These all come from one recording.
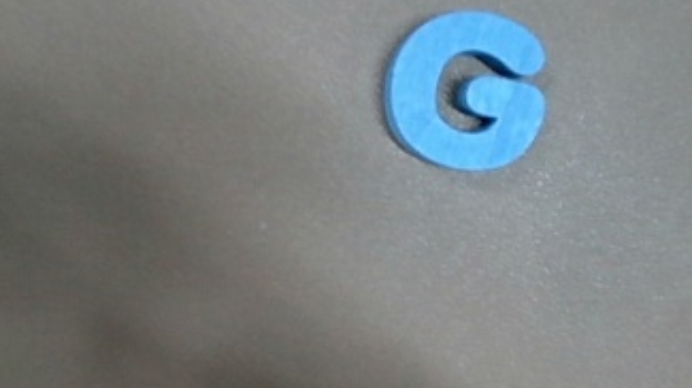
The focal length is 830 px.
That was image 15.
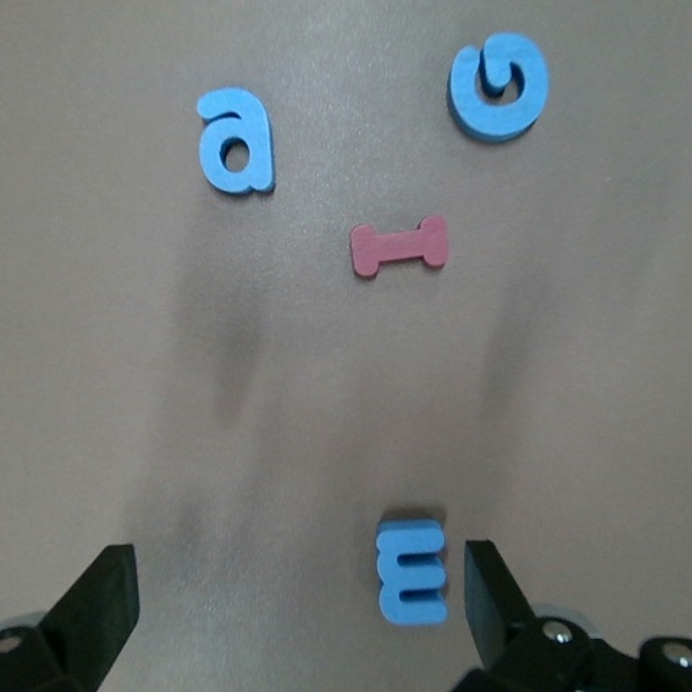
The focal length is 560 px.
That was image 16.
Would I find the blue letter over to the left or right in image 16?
left
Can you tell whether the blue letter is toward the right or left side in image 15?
right
